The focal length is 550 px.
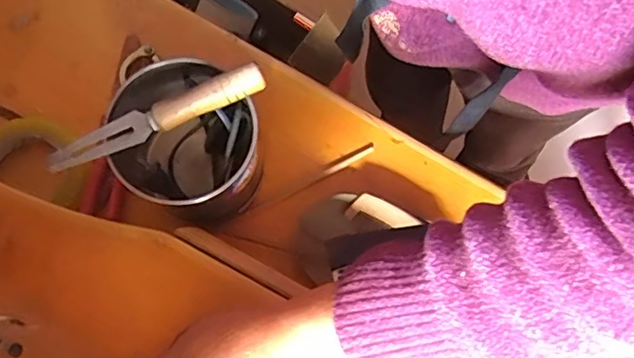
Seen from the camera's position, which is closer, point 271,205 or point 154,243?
point 154,243

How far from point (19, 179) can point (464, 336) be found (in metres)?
0.448

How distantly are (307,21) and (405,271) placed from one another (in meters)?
0.816

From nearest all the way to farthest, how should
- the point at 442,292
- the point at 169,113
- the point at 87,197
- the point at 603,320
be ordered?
the point at 603,320 < the point at 442,292 < the point at 169,113 < the point at 87,197

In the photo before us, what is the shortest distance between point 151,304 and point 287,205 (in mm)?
166

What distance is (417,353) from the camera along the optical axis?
278 millimetres

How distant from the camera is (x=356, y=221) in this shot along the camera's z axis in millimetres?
509

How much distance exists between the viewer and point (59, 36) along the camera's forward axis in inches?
22.74

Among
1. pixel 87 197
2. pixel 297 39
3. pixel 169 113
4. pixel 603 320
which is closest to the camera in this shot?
pixel 603 320

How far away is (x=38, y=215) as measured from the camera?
0.413 meters

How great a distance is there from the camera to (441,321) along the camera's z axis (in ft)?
0.879

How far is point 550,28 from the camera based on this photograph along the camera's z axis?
0.892ft

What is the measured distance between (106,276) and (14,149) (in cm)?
21.3

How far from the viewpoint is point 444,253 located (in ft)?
0.897

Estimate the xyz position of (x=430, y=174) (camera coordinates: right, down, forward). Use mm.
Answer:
(111, -4, 543)

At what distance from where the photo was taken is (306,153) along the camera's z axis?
1.805 ft

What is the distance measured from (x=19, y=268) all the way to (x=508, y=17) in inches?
14.60

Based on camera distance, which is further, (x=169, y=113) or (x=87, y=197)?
(x=87, y=197)

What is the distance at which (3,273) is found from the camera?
0.406m

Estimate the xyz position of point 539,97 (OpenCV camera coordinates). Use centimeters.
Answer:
(19.6, -7.2, 48.9)

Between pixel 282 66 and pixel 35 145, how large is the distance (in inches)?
10.08

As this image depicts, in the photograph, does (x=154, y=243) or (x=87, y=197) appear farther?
(x=87, y=197)

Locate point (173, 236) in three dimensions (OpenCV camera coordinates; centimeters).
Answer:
(-10.8, 4.3, 41.7)
